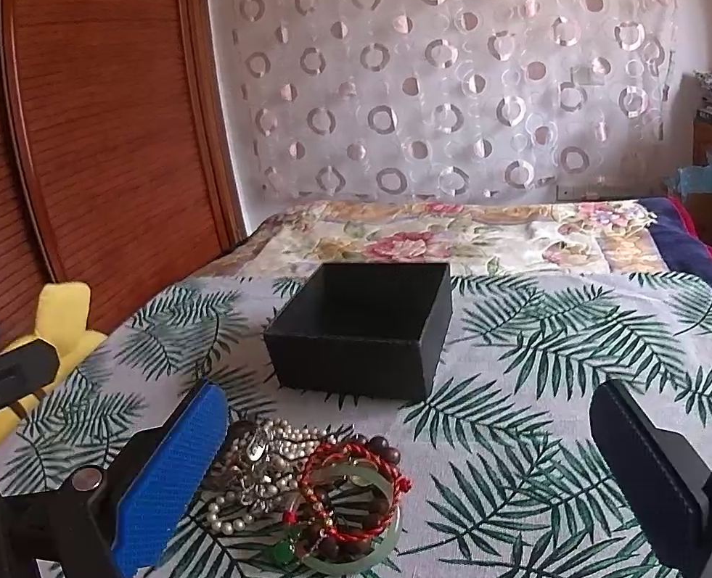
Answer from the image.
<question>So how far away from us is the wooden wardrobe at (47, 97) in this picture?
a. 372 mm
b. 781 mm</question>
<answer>b</answer>
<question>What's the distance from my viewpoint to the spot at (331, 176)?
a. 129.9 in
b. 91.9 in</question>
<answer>b</answer>
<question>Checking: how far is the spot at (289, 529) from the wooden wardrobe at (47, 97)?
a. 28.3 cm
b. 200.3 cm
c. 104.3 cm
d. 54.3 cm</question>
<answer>c</answer>
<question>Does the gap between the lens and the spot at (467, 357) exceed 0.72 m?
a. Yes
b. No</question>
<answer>b</answer>
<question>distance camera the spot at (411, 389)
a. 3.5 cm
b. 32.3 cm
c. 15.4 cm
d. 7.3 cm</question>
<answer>b</answer>
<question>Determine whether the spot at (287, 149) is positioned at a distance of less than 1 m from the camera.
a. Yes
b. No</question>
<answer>b</answer>
